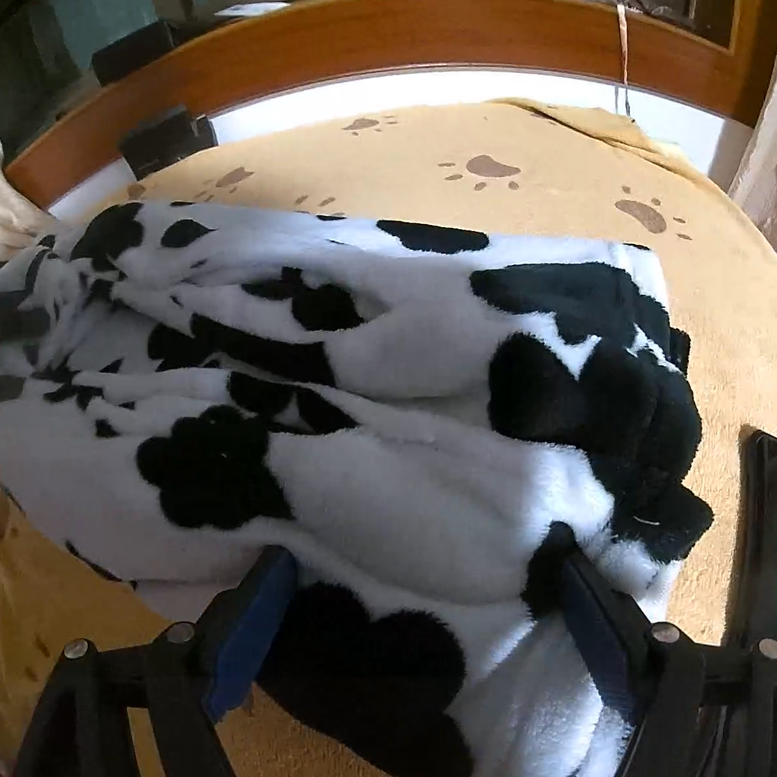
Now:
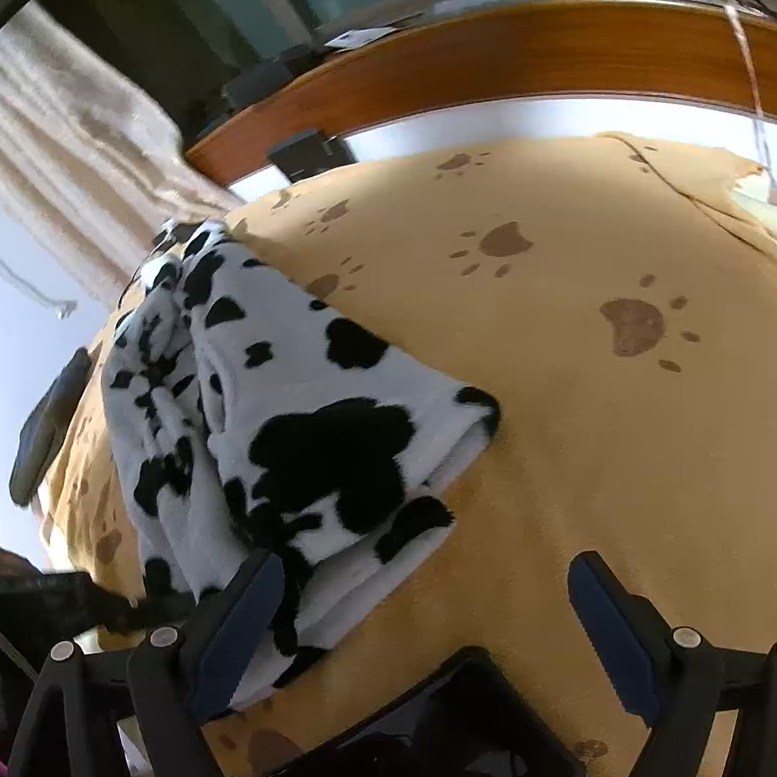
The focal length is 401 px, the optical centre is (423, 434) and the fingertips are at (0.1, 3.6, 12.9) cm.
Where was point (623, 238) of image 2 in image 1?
[587, 165]
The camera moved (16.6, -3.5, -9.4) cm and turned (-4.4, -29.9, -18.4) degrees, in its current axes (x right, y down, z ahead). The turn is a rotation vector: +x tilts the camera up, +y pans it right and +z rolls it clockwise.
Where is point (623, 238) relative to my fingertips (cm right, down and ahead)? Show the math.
Same point in image 1: (587, 165)
Lens distortion: too large to triangulate
Depth ≈ 21.2 cm
Right of the camera ≈ 12.9 cm
Down from the camera ≈ -12.6 cm
From the fingertips = (right, down, depth) - fingertips = (12.9, -12.6, 21.2) - (0.1, 3.6, 12.9) = (12.8, -16.2, 8.3) cm
If I closed now, would that point be between the fingertips? no
